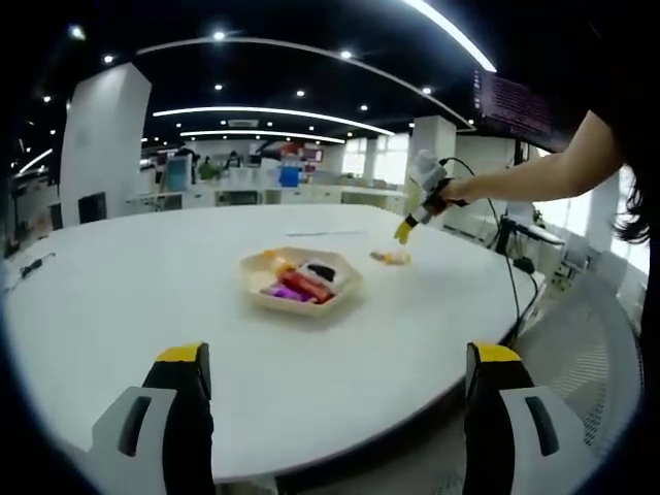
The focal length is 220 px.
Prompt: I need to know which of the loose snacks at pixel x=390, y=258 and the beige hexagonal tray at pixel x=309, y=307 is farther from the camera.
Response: loose snacks

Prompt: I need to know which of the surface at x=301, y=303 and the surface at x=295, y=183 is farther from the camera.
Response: surface at x=295, y=183

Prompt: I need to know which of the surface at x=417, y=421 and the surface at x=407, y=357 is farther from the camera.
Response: surface at x=407, y=357

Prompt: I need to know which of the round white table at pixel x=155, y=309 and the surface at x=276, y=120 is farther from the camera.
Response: surface at x=276, y=120

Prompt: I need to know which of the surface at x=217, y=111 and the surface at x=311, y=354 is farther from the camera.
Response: surface at x=217, y=111

